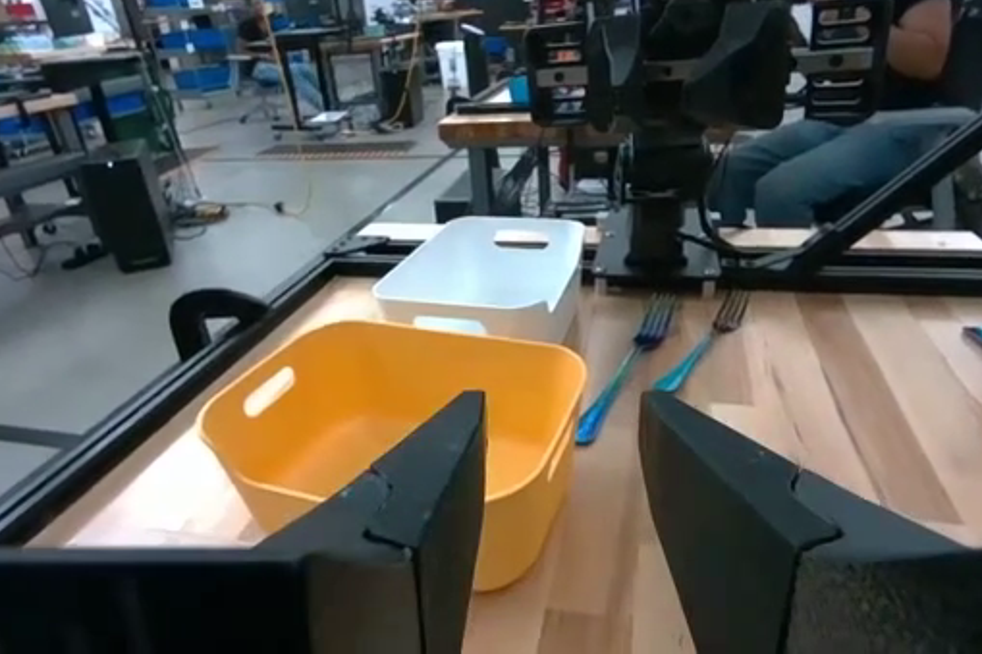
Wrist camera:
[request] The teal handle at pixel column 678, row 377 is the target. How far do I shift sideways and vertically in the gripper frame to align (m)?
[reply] right 0.119 meters, then down 0.162 meters
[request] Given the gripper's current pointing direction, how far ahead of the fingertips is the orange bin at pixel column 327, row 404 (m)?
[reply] 0.300 meters
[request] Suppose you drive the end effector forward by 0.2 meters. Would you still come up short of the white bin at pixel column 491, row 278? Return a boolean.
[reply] true
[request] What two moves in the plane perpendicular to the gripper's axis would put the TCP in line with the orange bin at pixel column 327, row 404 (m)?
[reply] left 0.144 meters, then down 0.159 meters
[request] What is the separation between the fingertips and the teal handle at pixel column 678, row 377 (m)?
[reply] 0.404 meters
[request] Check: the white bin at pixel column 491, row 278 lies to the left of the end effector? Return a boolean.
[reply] true
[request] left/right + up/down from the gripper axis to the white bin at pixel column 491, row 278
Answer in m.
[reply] left 0.030 meters, then down 0.093 meters
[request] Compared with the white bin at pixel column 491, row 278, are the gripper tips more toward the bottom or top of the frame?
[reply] bottom
